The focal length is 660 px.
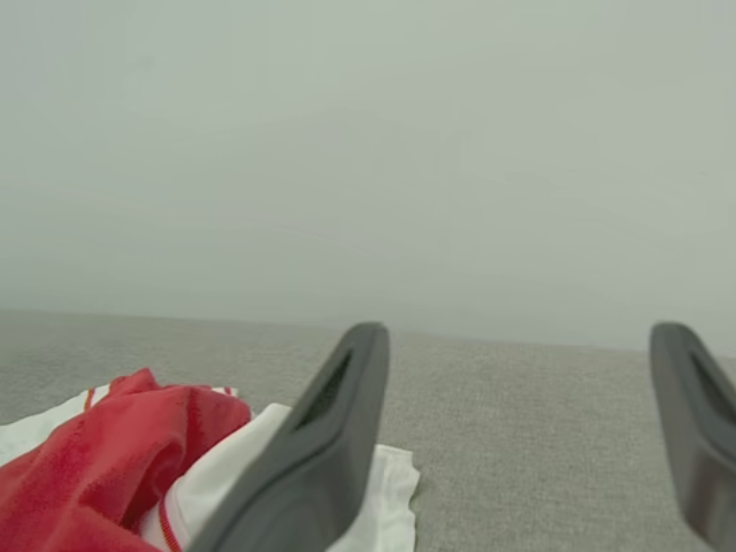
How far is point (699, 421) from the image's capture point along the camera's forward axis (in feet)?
0.251

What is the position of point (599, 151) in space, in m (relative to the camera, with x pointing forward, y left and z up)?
(0.569, -0.207, 0.114)

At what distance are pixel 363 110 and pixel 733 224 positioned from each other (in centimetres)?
35.9

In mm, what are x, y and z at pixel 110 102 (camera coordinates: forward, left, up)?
(711, 247, 170)

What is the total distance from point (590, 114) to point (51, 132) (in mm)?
544

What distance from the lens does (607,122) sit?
0.558 meters

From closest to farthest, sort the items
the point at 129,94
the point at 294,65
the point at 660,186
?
the point at 660,186, the point at 294,65, the point at 129,94

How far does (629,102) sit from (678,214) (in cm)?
11.2

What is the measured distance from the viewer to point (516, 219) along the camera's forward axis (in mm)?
616

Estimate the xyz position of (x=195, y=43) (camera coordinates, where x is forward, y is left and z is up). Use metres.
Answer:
(0.660, 0.156, 0.215)

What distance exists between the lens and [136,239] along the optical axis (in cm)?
76.1

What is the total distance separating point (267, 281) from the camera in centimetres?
72.7

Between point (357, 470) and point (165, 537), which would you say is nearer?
point (357, 470)

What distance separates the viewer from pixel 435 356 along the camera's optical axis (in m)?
0.461

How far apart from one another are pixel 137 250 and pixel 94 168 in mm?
92

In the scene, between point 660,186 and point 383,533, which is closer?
point 383,533

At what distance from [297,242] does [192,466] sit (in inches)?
16.64

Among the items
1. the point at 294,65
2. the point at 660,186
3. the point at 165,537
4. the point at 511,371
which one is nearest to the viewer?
the point at 165,537

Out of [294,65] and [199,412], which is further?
[294,65]

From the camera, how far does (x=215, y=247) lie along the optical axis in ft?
2.404

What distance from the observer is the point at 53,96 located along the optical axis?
28.79 inches

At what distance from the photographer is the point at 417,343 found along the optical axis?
0.484 metres

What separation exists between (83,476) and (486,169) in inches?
17.37
